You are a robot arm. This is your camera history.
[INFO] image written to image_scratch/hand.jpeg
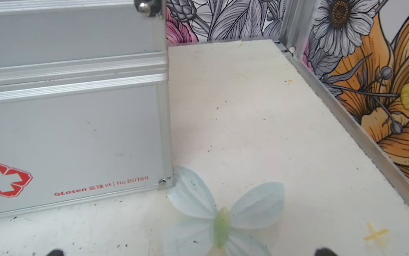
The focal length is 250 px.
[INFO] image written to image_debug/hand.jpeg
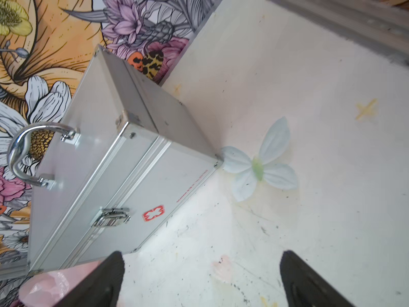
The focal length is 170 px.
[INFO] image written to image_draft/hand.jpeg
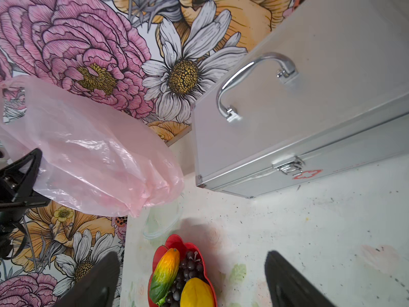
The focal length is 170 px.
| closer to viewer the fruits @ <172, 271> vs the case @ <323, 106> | case |
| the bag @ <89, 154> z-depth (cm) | 31.2 |
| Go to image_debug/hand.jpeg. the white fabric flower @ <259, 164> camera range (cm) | 23.6 |
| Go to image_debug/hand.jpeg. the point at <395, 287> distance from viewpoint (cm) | 14.4 |
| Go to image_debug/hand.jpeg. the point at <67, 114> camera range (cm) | 24.3 |
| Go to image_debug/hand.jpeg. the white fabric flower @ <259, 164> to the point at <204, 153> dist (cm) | 7.5 |
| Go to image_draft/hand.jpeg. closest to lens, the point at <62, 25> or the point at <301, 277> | point at <301, 277> |
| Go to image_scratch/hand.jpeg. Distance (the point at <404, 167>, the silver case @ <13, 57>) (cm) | 39.7 |
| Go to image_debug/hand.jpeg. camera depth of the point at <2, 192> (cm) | 44.5 |
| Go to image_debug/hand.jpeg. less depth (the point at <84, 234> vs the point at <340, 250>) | point at <340, 250> |
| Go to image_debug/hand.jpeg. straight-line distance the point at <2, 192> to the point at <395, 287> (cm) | 76.5 |
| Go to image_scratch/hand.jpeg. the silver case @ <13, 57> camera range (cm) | 11.9 |
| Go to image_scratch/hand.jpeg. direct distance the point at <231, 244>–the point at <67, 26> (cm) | 17.9 |
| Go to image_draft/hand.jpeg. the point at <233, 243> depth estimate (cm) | 37.7 |
